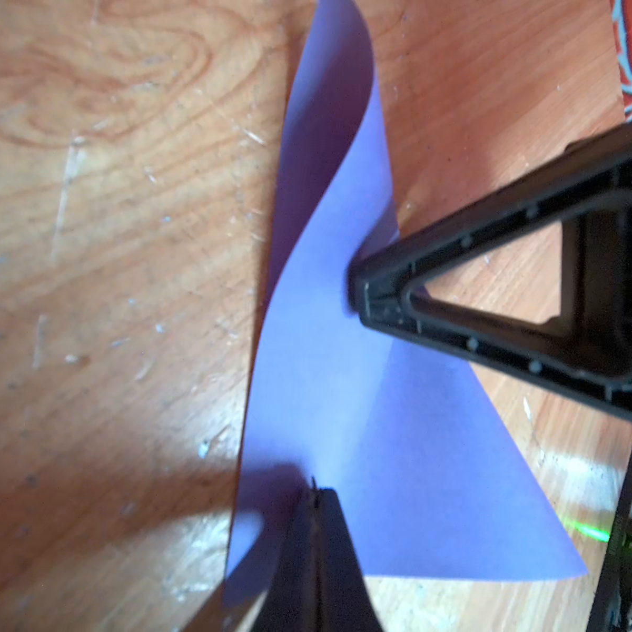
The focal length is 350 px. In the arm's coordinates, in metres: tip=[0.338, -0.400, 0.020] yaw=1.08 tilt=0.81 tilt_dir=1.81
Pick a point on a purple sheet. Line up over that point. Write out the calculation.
Purple sheet: pixel (352, 426)
Going straight down, the gripper lands at: (309, 504)
Offset right in the image ≈ 0.016 m
Offset up in the image ≈ 0.017 m
Image right, in the arm's axes = (cos(yaw), sin(yaw)) = (cos(1.08), sin(1.08)) = (0.471, 0.882)
Image up, in the arm's axes = (-sin(yaw), cos(yaw)) = (-0.882, 0.471)
Move = offset right · image right + offset up · image up = 0.016 · (0.471, 0.882) + 0.017 · (-0.882, 0.471) = (-0.007, 0.022) m
Target = tip + move = (0.338, -0.400) + (-0.007, 0.022) = (0.331, -0.378) m
Distance to move = √((-0.007)² + 0.022²) = 0.023 m
Lined up to begin with (within 0.02 m)? 0.023 ≥ 0.02, so no
